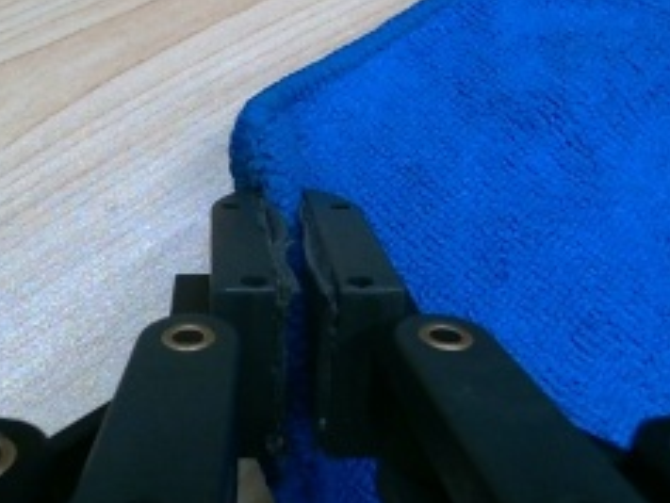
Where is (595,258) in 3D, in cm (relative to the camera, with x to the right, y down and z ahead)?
(4.5, 0.1, 11.5)

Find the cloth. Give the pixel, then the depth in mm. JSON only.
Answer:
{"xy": [603, 159], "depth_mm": 129}

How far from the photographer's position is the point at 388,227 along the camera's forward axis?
0.110 metres

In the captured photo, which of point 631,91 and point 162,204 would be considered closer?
point 162,204

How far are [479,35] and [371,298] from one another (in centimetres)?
8.6

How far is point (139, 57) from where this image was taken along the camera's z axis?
12.9 cm

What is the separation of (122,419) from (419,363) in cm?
3.3

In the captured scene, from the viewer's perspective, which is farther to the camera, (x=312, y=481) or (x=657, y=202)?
(x=657, y=202)

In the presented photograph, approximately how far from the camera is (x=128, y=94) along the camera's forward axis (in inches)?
4.89

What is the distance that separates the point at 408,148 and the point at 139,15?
6.8 centimetres

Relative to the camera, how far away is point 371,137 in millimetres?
120

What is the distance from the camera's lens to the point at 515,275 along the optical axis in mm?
111

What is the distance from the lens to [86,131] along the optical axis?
0.118 m

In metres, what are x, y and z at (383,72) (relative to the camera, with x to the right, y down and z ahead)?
(0.009, -0.037, 0.130)

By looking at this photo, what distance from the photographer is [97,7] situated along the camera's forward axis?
0.437 feet

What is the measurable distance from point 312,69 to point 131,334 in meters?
0.064

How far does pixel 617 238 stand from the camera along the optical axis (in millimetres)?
119

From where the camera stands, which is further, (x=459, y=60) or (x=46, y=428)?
(x=459, y=60)
